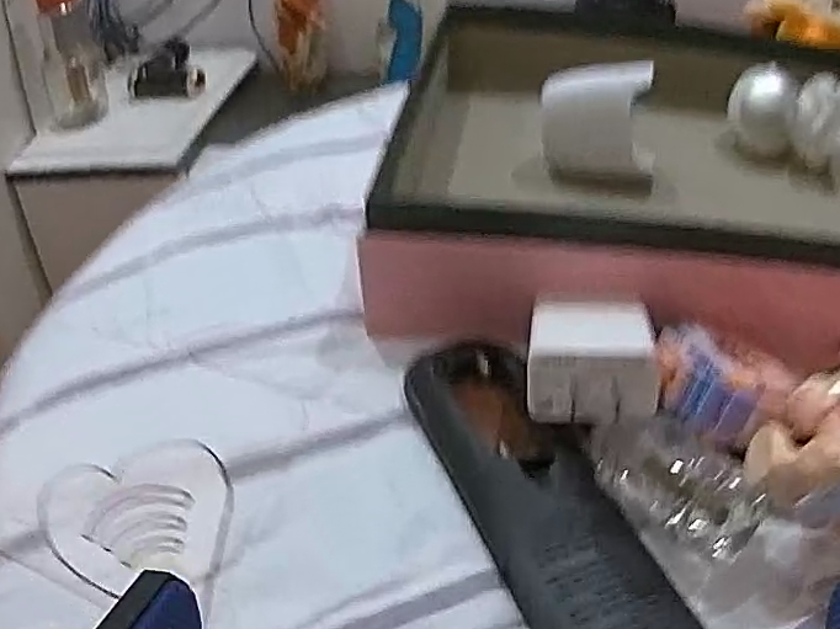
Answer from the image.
Estimate the width of the white plug: is it above 10 centimetres?
[a] No [b] Yes
a
If we moved the long black case at (567, 547) instead of the camera, which way sideways would it need to go to be horizontally centred in the photo?
[a] right [b] left
b
which way does the white plug move in the image to get to the long black case at (567, 547), up or down?
[a] up [b] down
b
